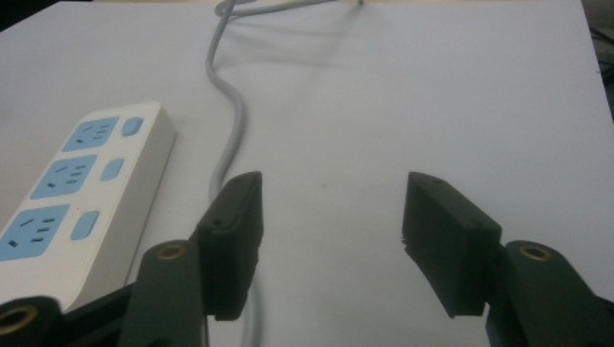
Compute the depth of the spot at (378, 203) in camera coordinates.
7.4in
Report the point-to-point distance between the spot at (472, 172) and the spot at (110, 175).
8.9in
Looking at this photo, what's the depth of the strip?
7.7in
